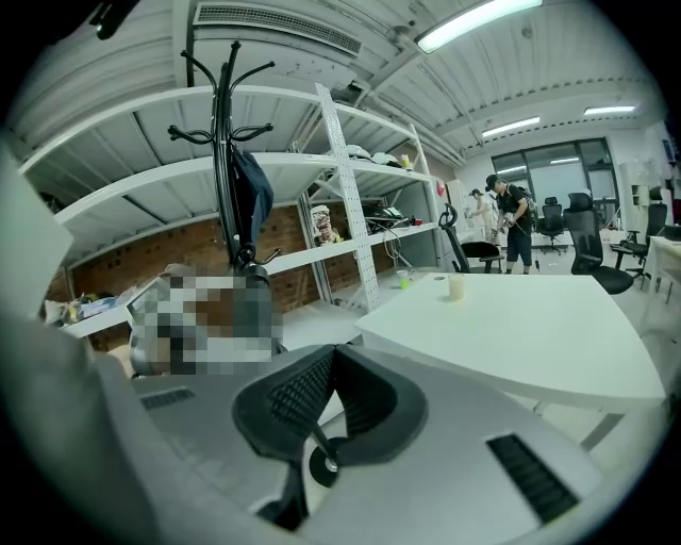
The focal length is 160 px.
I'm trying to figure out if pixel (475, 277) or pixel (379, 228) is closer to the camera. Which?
Pixel (475, 277)
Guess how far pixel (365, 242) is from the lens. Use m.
0.807m
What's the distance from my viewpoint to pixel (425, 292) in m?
0.628m
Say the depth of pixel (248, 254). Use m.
0.328m
